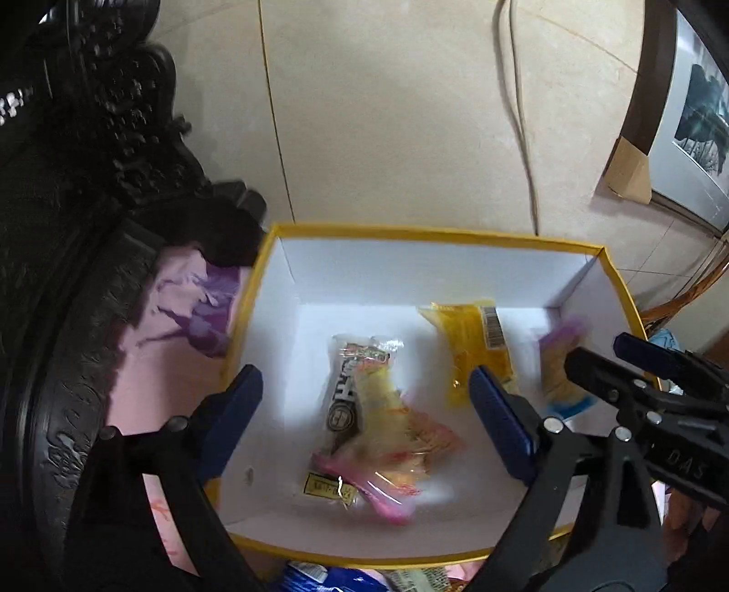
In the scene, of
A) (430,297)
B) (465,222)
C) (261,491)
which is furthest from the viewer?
(465,222)

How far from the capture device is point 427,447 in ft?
0.648

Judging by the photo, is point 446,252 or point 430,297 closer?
point 446,252

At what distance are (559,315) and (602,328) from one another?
0.085 meters

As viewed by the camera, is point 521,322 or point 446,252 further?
point 521,322

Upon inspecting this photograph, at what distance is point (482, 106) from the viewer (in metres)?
0.249

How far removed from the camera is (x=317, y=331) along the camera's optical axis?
29.3 cm

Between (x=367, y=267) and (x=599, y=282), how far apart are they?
24.1cm

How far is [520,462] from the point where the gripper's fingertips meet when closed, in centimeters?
8.4

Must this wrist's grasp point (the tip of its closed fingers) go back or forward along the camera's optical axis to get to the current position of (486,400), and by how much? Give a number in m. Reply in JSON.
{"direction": "back", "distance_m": 0.035}

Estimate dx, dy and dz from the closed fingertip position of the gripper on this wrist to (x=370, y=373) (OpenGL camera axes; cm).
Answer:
(0.6, -3.5, -10.1)

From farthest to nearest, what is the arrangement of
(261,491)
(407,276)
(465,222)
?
(465,222) > (407,276) > (261,491)

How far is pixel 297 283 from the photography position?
0.921ft

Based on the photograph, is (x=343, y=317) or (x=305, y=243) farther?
(x=343, y=317)

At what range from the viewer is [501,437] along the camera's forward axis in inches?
3.07

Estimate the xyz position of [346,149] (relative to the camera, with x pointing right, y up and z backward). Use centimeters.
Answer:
(-2.1, 17.1, -30.7)

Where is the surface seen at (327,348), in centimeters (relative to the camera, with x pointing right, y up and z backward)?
(-3.8, -5.9, -28.1)

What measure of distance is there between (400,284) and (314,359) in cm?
11.4

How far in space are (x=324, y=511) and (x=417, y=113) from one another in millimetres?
408

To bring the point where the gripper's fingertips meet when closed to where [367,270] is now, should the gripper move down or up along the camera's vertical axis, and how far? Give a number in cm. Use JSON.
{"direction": "up", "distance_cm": 5.4}

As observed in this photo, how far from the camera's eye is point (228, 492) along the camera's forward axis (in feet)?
0.400

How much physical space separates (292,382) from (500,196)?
0.358 meters

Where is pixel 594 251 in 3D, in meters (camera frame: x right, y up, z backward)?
(0.230, 0.040, -0.208)

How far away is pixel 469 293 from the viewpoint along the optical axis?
27.8 cm

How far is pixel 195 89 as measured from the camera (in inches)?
8.70

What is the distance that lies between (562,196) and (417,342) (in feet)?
1.051

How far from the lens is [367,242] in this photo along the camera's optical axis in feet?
0.754
